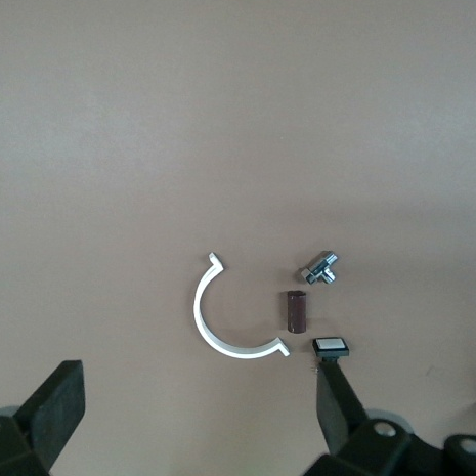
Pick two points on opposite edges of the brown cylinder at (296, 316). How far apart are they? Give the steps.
Real span ≈ 6.5 cm
Endpoints: (296, 291), (296, 333)
Apparent span = 333 − 291 = 42 px
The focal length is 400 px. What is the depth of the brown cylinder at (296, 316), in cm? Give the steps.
Distance = focal length × real span / apparent span = 400 × 6.5 / 42 = 61.9 cm
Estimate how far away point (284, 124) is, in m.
0.59
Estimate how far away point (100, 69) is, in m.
0.57
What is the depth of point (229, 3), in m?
0.56
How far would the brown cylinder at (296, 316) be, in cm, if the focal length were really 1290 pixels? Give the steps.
Distance = focal length × real span / apparent span = 1290 × 6.5 / 42 = 199.6 cm
